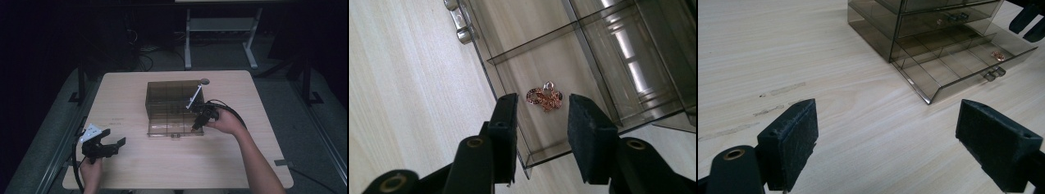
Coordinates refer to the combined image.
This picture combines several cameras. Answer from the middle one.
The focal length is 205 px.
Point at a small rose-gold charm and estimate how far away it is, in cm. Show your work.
Location: (545, 97)
Endpoints: (533, 103), (560, 92)
Size in pixels = √((560 - 533)² + (103 - 92)²) = 29 px
True size ≈ 2.1 cm
Distance from the camera = focal length · true size / size in pixels = 205 · 2.1 / 29 = 14.8 cm
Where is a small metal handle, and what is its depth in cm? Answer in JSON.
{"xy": [456, 19], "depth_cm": 15.6}
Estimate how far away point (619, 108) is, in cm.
14.5
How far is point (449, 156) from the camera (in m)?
0.16
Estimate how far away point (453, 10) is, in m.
0.15
